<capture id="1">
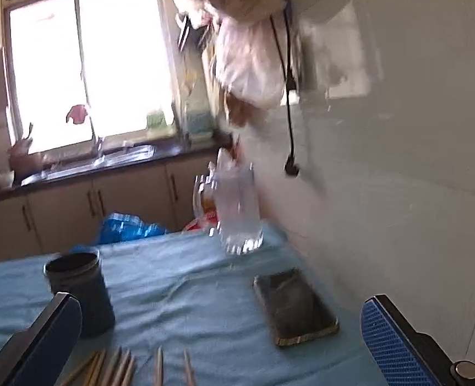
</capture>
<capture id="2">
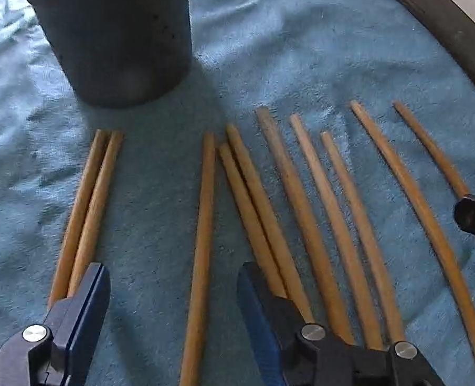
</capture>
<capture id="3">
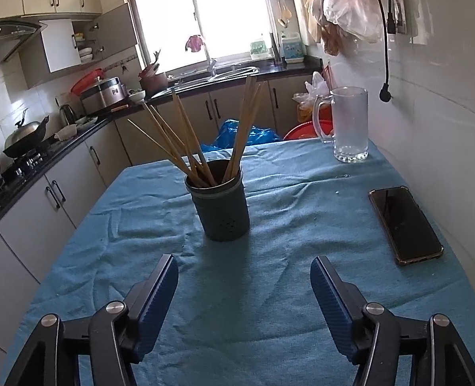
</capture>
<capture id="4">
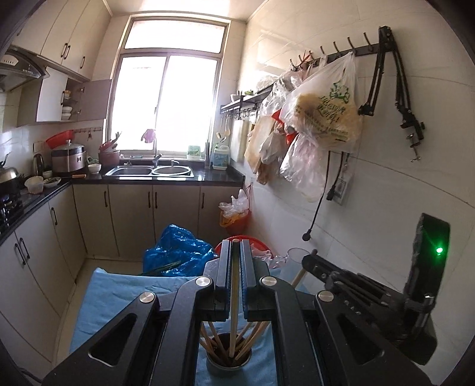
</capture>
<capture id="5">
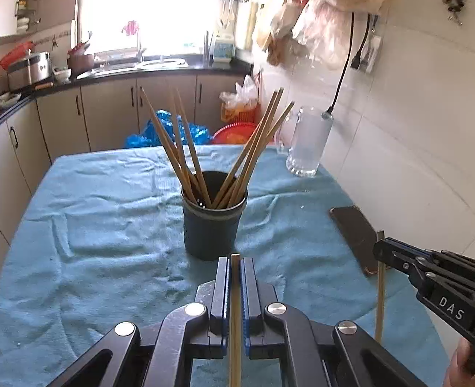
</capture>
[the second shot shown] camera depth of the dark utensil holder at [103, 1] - 0.10 metres.
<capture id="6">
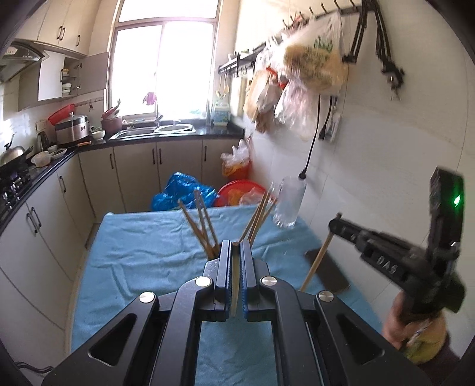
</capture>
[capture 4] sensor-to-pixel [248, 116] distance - 1.35 metres.
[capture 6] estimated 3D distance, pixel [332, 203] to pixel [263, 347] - 0.57 metres.
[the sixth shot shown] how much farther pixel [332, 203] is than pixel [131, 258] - 0.24 metres.
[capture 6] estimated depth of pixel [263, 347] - 0.26 metres.
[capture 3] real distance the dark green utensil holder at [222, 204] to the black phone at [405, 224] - 0.28 metres.
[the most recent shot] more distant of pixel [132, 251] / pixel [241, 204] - Pixel [241, 204].
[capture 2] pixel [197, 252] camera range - 0.13 metres.
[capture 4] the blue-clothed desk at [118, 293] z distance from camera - 0.39 metres.
